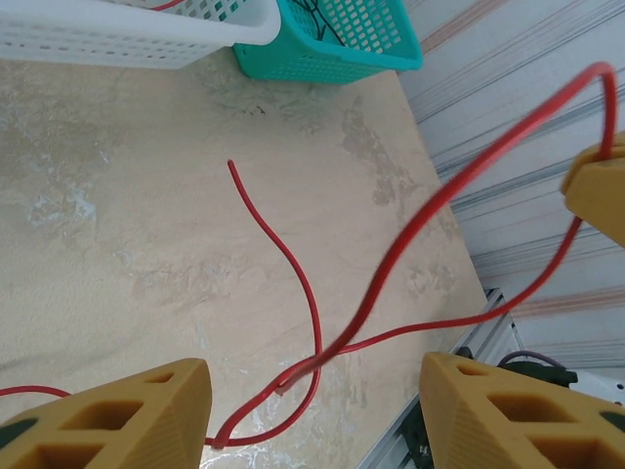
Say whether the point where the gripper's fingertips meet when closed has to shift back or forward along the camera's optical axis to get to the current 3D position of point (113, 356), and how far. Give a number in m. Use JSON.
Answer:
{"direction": "forward", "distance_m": 0.160}

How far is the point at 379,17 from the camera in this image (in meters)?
0.513

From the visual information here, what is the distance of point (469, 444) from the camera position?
0.065 metres

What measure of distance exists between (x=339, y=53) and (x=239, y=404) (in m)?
0.322

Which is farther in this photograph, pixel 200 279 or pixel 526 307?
pixel 526 307

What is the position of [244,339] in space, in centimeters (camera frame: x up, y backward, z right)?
(-9.1, -32.4, -5.4)

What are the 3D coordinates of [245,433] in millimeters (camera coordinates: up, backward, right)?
(-160, -301, -50)

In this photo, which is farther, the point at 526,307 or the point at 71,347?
the point at 526,307

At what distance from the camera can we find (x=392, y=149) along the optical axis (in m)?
0.592

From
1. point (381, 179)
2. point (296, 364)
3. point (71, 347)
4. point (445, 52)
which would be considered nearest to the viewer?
point (71, 347)

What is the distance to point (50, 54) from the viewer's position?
0.259 metres

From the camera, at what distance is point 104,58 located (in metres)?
0.284

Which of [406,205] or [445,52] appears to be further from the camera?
[445,52]

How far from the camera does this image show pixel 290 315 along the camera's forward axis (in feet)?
1.201

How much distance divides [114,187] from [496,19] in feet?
2.144

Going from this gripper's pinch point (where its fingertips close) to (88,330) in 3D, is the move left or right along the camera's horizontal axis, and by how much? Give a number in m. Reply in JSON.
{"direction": "left", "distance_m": 0.145}

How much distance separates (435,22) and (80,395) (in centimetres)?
78.7

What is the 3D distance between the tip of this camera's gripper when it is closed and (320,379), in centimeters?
29.5

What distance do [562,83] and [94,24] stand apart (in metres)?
0.656

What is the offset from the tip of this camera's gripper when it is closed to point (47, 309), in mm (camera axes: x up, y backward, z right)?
(-14, -142, -164)

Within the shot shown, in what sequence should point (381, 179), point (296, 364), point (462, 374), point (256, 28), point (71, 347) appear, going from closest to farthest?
point (462, 374) < point (71, 347) < point (256, 28) < point (296, 364) < point (381, 179)

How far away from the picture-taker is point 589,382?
37.7 cm

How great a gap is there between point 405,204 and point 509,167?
238 mm

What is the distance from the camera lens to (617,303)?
2.020 feet

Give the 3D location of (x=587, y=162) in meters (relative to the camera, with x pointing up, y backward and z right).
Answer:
(0.023, -0.125, 0.092)

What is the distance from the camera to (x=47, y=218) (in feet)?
0.818

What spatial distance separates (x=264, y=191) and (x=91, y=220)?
165 millimetres
